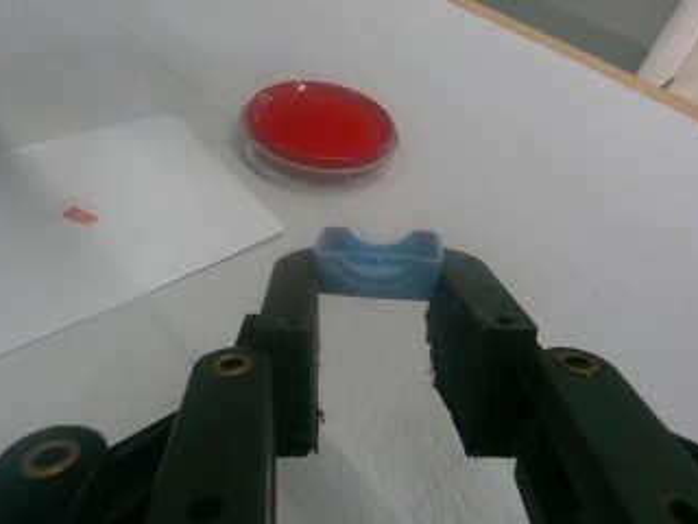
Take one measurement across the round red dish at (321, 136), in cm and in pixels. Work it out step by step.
True span ~ 7.4 cm
Edge pixels: (247, 131), (395, 131)
Span in the image = 395 - 247 = 148 px
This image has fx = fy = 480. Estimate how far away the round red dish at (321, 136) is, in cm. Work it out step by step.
Depth = focal length * true span / span in the image = 480 * 7.4 / 148 = 24.0 cm
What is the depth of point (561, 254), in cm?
21.8
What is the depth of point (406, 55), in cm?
34.4
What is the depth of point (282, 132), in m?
0.227
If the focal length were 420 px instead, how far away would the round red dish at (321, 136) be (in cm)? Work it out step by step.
Depth = focal length * true span / span in the image = 420 * 7.4 / 148 = 21.0 cm
